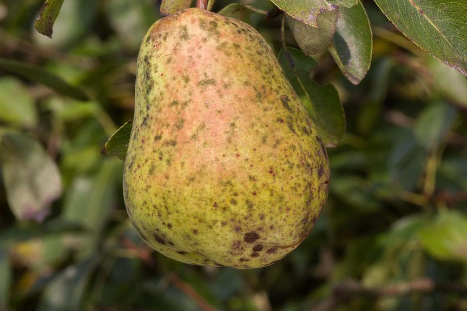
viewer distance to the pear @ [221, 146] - 13 in.
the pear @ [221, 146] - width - 3 in.
